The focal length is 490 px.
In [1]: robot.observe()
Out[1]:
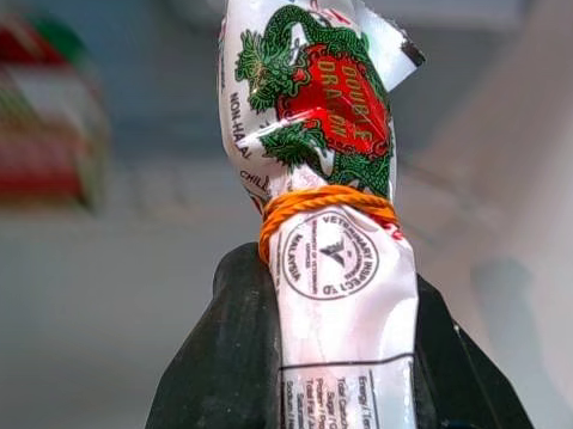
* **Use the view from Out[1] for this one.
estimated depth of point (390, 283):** 69 millimeters
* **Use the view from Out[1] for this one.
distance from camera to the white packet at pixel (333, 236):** 72 millimeters
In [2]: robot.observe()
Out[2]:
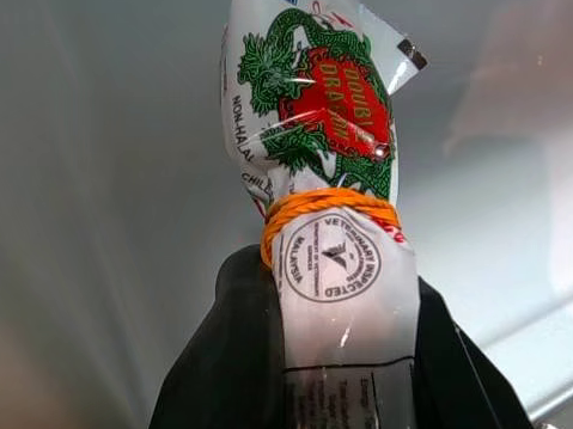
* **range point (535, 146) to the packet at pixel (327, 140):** 289 millimeters
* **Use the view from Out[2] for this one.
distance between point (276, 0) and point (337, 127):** 30 millimeters
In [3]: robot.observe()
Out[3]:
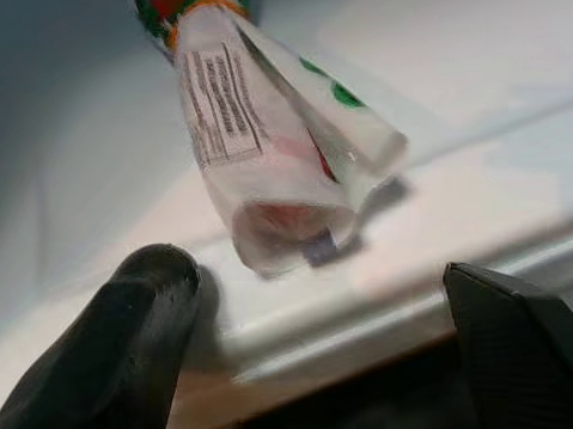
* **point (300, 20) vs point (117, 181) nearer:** point (117, 181)
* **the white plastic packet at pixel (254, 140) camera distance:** 117 millimeters
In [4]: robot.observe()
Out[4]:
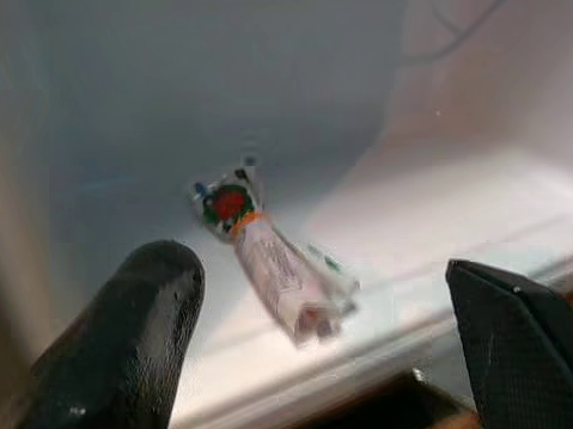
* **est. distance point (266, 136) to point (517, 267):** 201 millimeters
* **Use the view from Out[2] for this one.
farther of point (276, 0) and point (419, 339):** point (276, 0)
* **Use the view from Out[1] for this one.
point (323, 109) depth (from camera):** 83 millimeters
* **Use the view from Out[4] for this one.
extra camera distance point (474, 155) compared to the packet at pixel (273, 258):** 121 millimeters
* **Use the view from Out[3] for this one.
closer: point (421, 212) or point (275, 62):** point (421, 212)
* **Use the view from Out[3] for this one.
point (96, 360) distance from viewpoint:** 64 millimeters
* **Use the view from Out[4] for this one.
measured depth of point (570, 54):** 338 millimeters
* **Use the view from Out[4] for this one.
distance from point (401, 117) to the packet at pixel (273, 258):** 219 millimeters
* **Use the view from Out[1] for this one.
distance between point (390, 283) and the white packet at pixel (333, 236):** 11 millimeters
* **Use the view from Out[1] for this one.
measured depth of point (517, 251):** 294 millimeters
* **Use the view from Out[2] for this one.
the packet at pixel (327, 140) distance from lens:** 82 millimeters
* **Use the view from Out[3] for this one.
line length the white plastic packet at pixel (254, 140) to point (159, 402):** 63 millimeters
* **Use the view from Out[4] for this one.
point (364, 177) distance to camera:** 356 millimeters
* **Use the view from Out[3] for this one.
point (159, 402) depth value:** 80 millimeters
